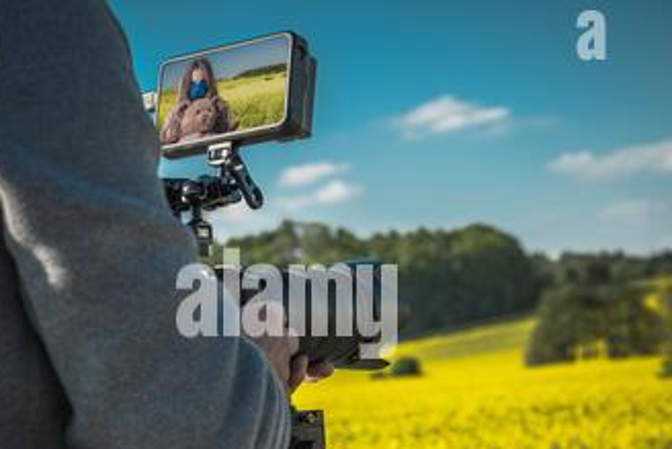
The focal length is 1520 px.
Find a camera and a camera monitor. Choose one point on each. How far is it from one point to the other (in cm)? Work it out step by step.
Camera: at (246, 117), depth ~ 139.1 cm
Camera monitor: at (236, 95), depth ~ 140.6 cm
Gap in the image plane ~ 2.5 cm
Depth gap = 140.6 - 139.1 = 1.5 cm
Total distance = sqrt(gap in the image plane**2 + depth gap**2) = sqrt(2.5**2 + 1.5**2) = 2.9 cm
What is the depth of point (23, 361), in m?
1.04
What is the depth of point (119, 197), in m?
1.01
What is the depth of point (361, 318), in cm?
133.9
